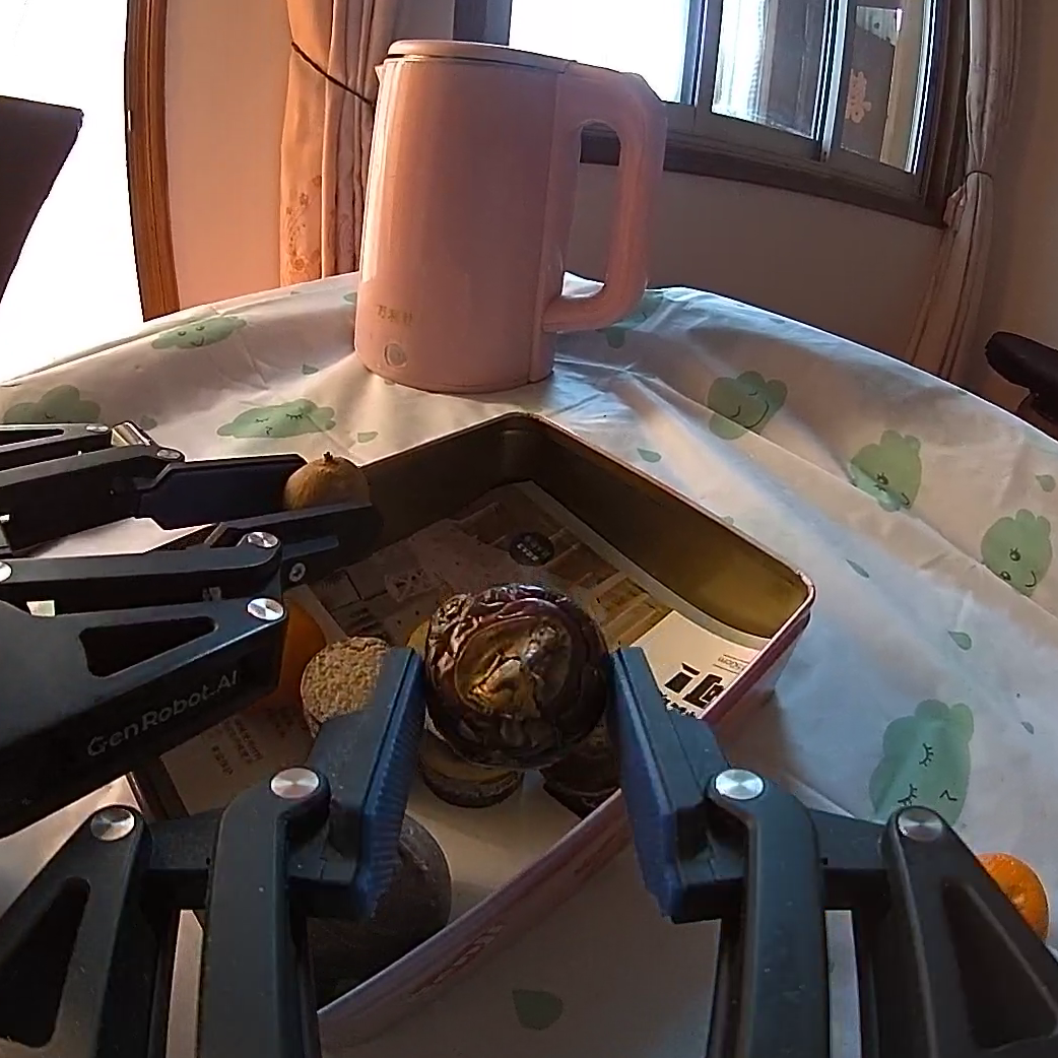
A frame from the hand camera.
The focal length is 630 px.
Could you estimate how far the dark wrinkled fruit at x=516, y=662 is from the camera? Roughly 10.6 centimetres.
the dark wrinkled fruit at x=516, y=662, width Roughly 3.3 centimetres.
